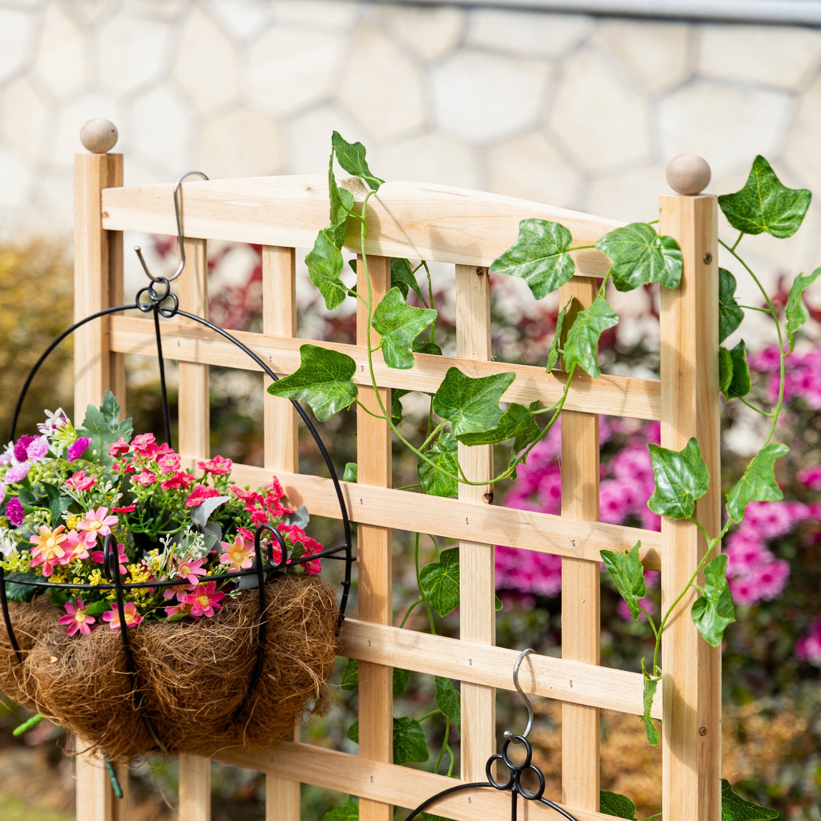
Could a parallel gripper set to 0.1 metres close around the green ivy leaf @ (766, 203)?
yes
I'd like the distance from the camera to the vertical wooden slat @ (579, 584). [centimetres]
130.9
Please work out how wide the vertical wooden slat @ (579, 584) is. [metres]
0.029
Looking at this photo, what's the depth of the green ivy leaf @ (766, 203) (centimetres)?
121.0
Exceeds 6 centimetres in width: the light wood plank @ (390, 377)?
no
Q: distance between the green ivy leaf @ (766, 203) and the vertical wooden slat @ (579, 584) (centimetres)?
36.1
